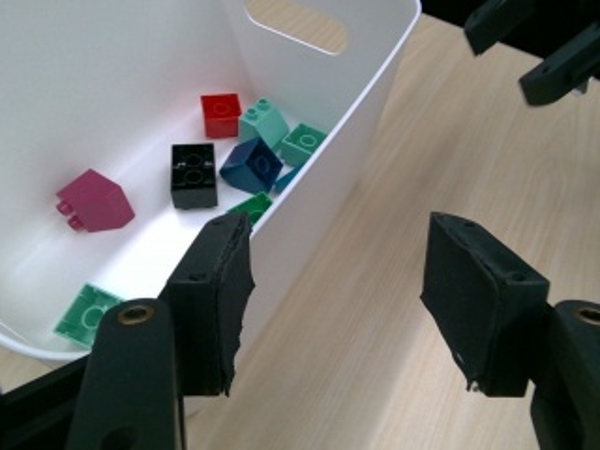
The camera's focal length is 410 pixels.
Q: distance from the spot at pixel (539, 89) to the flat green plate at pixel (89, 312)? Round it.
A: ~0.27 m
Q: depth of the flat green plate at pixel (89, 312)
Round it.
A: The camera is 0.23 m from the flat green plate at pixel (89, 312).
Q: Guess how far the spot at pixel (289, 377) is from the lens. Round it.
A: 0.25 m or so.
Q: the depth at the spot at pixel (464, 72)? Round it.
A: Looks like 0.44 m.
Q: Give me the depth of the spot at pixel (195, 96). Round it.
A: 0.36 m, roughly.
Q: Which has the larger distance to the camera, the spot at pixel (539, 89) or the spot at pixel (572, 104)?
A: That's the spot at pixel (572, 104).
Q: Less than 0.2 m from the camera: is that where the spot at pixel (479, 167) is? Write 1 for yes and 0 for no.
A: 0
